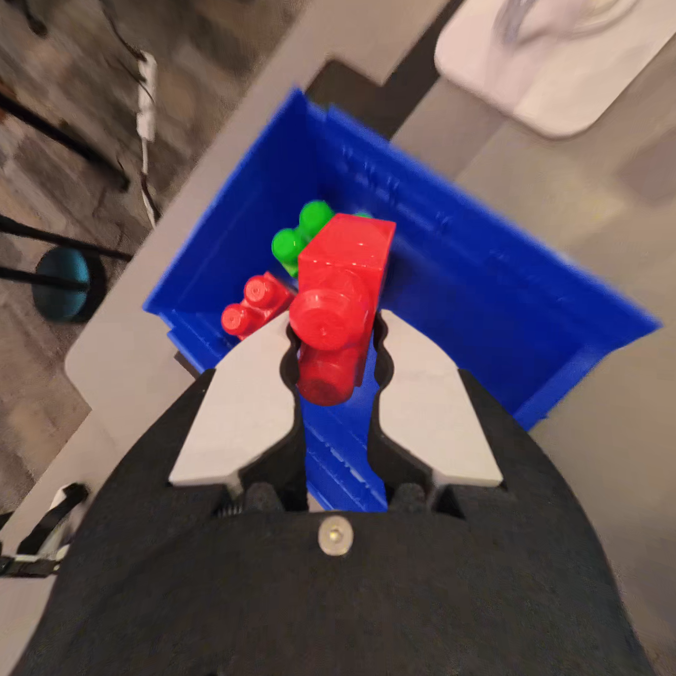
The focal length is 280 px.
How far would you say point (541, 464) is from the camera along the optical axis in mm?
64

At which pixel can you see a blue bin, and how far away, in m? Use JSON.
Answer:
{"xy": [475, 278], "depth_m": 0.241}

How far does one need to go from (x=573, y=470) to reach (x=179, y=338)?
352 mm

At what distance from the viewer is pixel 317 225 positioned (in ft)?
0.750

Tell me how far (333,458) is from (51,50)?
8.602ft

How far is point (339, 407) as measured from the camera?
29.6cm

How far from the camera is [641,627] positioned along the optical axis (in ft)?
0.748

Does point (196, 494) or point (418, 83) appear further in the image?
point (418, 83)

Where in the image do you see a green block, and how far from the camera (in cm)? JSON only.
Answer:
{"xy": [296, 237], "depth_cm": 23.3}

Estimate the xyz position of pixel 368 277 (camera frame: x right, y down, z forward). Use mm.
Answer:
(11, -22, 103)

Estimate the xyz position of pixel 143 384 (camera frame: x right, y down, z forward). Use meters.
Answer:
(-0.248, 0.059, 0.361)

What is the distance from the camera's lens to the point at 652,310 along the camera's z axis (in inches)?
9.25

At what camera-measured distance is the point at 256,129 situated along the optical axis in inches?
13.15

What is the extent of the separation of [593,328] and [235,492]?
231 mm

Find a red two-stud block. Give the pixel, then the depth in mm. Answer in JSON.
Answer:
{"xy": [344, 278], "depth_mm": 96}

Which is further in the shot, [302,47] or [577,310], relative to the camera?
[302,47]

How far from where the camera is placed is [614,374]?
240 mm

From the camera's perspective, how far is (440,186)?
18.3cm

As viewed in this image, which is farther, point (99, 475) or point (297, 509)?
point (99, 475)

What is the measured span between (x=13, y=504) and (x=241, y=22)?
2570mm
